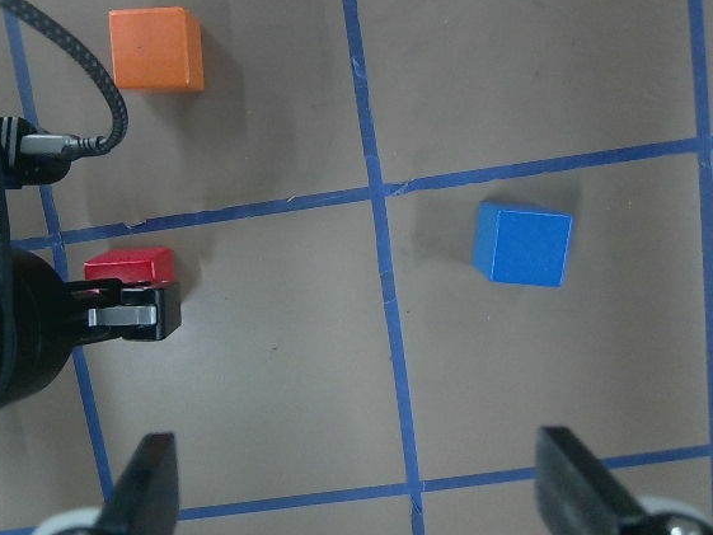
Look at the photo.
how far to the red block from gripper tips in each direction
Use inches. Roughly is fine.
5 inches left; 0 inches up; 10 inches forward

